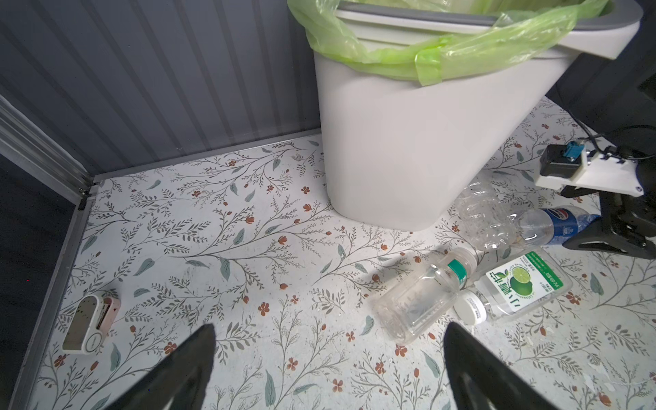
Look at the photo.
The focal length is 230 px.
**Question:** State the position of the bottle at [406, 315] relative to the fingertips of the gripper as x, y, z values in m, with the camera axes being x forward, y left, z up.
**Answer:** (0.219, -0.107, -0.089)

